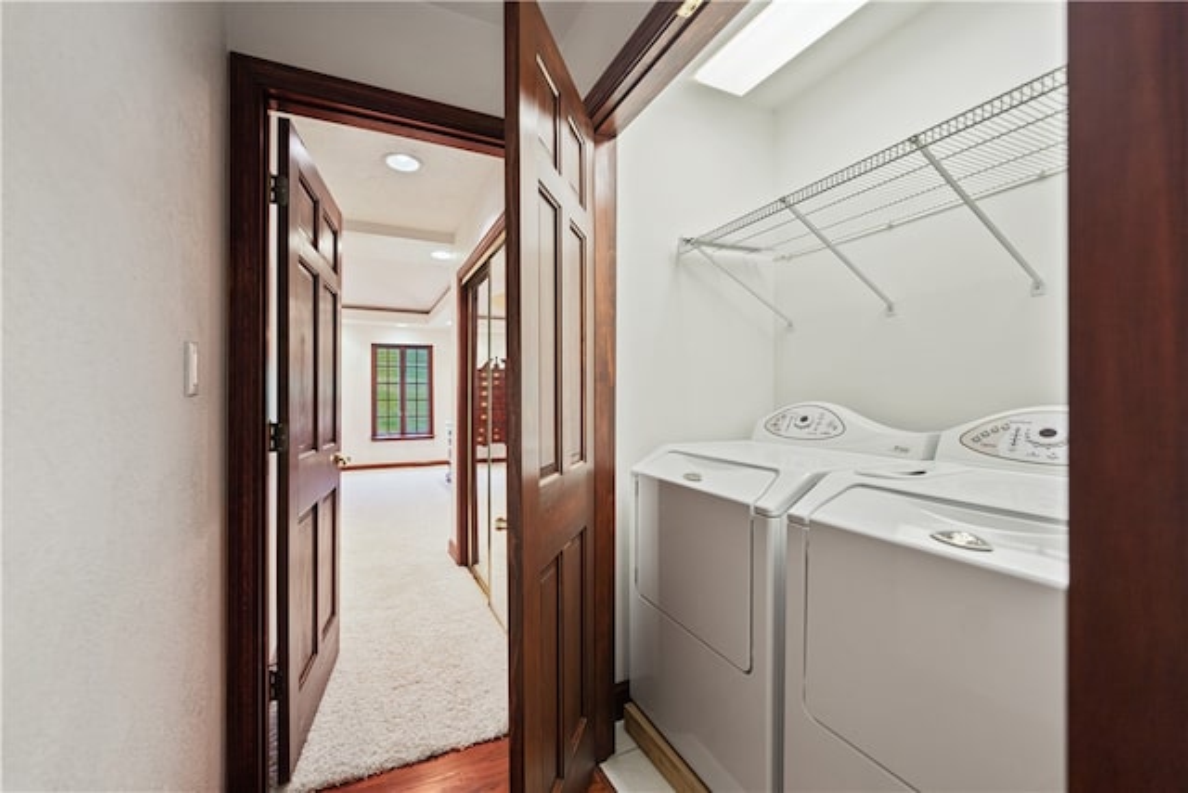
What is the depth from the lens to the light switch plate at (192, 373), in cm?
120.0
